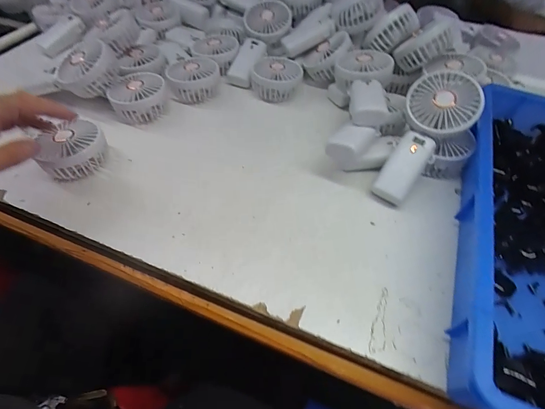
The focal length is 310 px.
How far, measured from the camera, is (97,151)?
0.412 meters

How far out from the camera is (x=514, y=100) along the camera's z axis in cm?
43.3

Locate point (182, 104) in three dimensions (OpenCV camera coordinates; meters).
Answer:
(-0.156, -0.174, 0.536)

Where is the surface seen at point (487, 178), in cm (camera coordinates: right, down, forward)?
(23.6, -2.9, 33.8)

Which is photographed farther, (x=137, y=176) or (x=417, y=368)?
(x=137, y=176)

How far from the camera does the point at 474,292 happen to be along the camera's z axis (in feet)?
0.883

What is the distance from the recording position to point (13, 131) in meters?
0.358

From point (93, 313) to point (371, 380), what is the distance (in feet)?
1.291

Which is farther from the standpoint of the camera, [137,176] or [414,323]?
[137,176]

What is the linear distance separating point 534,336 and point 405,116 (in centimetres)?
29.7

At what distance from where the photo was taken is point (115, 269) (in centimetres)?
37.0

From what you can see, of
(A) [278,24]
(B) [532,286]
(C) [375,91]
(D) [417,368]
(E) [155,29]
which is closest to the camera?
(D) [417,368]

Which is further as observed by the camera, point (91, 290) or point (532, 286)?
point (91, 290)

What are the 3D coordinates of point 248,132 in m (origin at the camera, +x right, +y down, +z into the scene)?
(-0.047, -0.141, 0.603)

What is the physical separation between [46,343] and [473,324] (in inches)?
20.91

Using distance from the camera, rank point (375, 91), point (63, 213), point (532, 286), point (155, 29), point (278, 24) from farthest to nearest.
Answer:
1. point (155, 29)
2. point (278, 24)
3. point (375, 91)
4. point (63, 213)
5. point (532, 286)

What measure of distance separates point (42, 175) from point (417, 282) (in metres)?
0.491

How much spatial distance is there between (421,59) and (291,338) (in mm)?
465

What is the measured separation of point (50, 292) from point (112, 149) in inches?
8.99

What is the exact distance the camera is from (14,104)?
29.8 centimetres

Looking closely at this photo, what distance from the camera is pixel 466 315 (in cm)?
26.4

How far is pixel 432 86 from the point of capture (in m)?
0.417

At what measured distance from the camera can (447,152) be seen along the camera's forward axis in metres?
0.422
